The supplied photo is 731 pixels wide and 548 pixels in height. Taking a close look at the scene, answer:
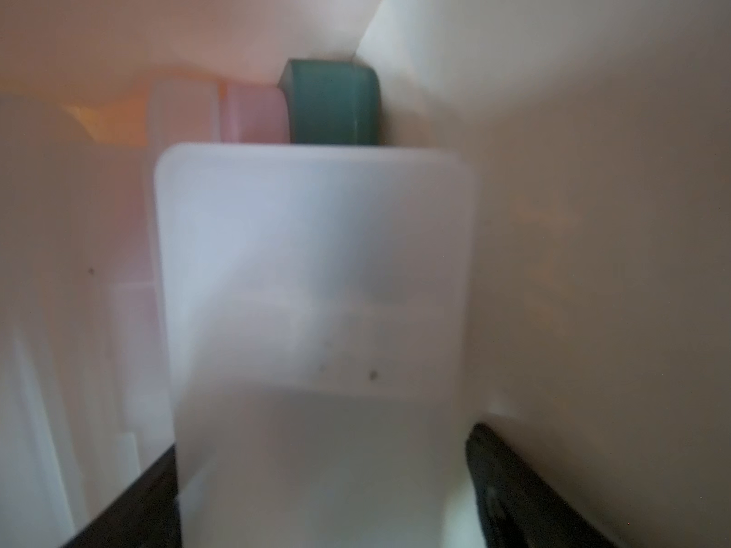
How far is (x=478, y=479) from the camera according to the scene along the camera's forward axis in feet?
0.322

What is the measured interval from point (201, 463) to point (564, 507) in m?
0.081

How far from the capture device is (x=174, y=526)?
0.249 feet

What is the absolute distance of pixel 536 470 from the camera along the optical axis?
0.087m

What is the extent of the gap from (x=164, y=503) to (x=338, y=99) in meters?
0.122

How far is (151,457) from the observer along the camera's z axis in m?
0.186

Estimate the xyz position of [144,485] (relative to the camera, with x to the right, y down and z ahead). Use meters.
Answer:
(-0.051, 0.046, 0.068)

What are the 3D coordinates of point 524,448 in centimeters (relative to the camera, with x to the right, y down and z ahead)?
(4.1, 4.2, 8.4)

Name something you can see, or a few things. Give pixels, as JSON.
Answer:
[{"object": "blurred teal block", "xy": [333, 101]}]

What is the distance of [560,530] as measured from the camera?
65 mm

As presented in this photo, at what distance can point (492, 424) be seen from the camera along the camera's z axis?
0.089 meters

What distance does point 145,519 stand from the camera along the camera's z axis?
0.064 metres

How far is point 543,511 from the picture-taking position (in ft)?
0.227
